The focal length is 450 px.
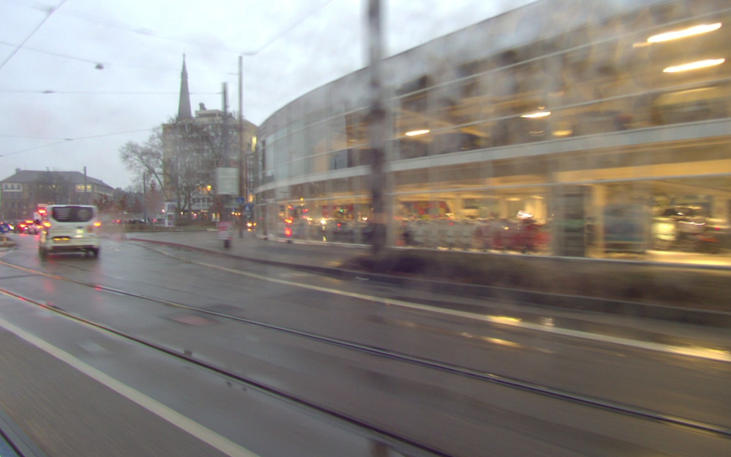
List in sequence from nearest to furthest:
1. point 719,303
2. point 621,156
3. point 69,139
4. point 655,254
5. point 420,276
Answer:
point 719,303, point 420,276, point 655,254, point 621,156, point 69,139

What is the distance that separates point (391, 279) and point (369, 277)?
66cm

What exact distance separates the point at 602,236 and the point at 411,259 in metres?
6.02

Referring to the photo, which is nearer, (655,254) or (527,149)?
(655,254)

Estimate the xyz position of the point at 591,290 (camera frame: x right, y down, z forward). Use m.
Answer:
(3.64, 0.96, 7.52)

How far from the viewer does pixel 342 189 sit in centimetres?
2269

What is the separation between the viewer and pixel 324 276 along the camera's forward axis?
11040mm

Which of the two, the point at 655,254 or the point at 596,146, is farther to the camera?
the point at 596,146

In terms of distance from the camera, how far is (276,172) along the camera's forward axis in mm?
25163

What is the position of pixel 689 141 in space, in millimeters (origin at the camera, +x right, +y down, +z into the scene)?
(7819, -2059, 11242)

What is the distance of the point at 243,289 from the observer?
31166mm

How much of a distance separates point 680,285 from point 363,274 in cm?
615

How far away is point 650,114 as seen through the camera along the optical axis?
36.1ft

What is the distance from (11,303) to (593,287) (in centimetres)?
978

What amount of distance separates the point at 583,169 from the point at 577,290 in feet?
31.5

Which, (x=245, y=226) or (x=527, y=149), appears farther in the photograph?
(x=245, y=226)

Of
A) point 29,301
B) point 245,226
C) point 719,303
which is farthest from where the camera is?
point 245,226

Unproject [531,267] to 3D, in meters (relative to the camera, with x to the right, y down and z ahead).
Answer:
(3.04, 0.69, 8.46)

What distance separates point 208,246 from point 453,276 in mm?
15673

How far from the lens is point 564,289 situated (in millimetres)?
7796

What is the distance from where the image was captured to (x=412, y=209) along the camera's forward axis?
11085mm

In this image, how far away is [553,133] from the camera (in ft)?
44.0

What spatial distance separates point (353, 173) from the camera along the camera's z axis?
18561 millimetres
